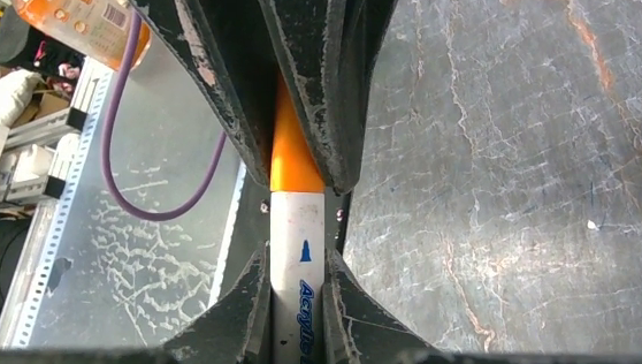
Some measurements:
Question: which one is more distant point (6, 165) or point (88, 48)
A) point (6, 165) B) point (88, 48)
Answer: A

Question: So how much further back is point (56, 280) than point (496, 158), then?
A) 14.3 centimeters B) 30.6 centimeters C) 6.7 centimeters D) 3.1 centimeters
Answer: B

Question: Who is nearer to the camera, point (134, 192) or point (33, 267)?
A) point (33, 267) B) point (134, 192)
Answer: B

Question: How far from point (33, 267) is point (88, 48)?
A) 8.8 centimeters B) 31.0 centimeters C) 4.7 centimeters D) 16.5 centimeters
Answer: B

